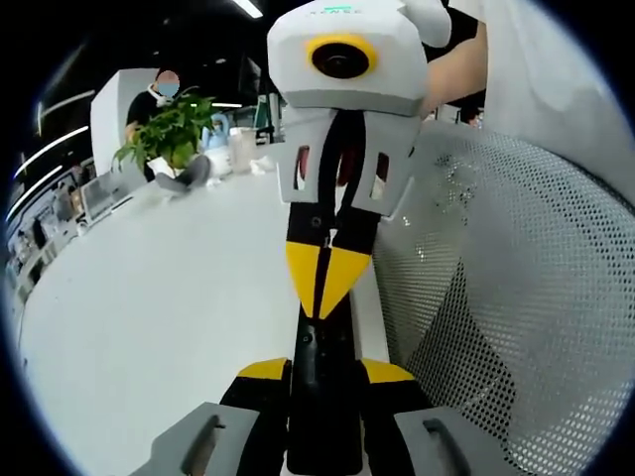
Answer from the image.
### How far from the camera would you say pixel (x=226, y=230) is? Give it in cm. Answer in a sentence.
Relative to the camera, pixel (x=226, y=230) sits at a depth of 27.5 cm.

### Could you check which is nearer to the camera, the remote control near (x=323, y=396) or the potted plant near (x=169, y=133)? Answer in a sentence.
Of the remote control near (x=323, y=396) and the potted plant near (x=169, y=133), the lower depth value goes to the remote control.

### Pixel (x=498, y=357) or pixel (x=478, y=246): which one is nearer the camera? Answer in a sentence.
Of pixel (x=498, y=357) and pixel (x=478, y=246), the one in front from the camera's view is pixel (x=498, y=357).

